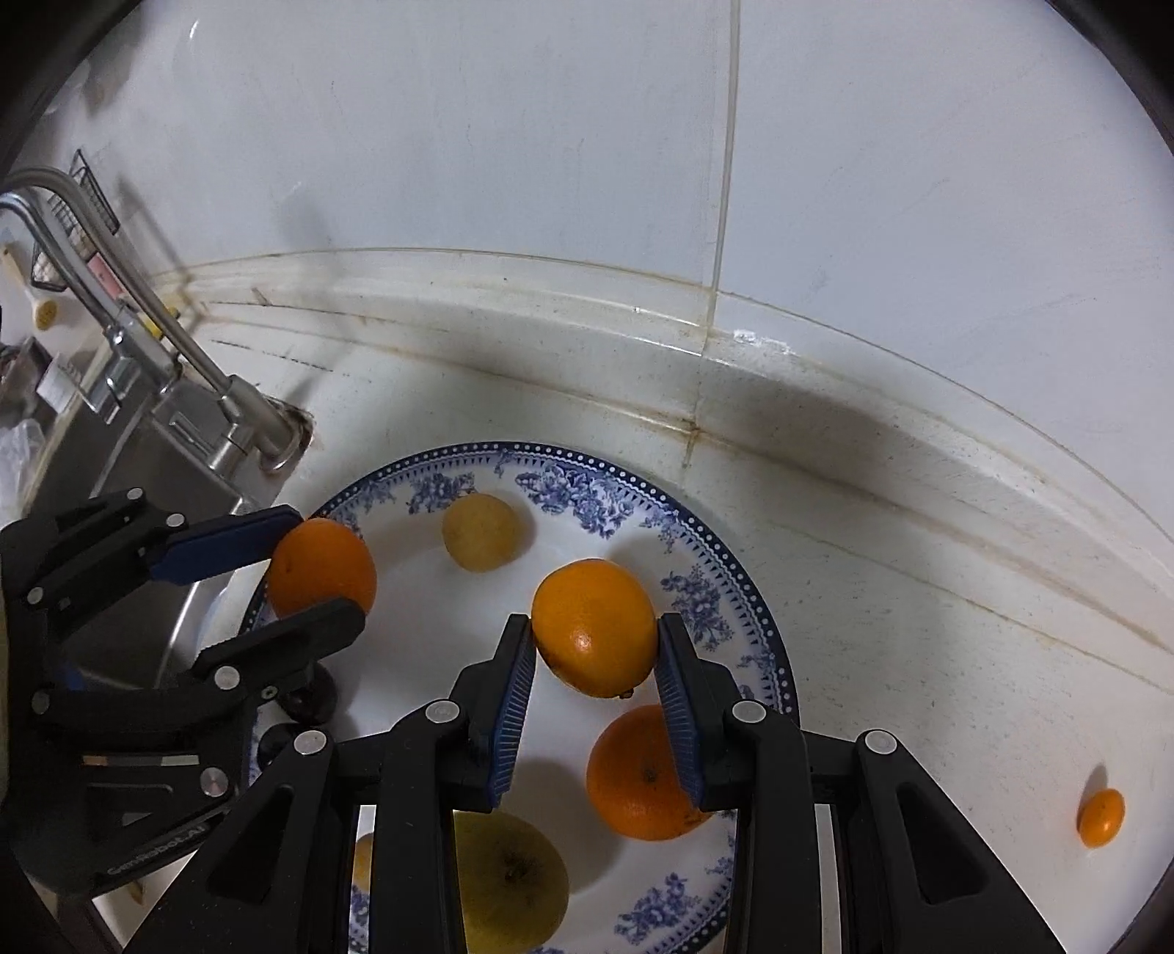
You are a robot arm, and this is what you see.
Would sliding the yellow fruit @ (483,528) a little leftward in the image bring it nearer to the faucet? yes
Suppose the faucet and the small orange @ (320,561) traded spots. Would the faucet then be nearer the camera than the small orange @ (320,561)? yes
Imagine a barrier running down the left edge of the frame. Which would be nearer to it sideways, the yellow fruit @ (483,528) or the faucet? the faucet
Would the small orange @ (320,561) take up more of the picture if it were relocated to the faucet's position? no
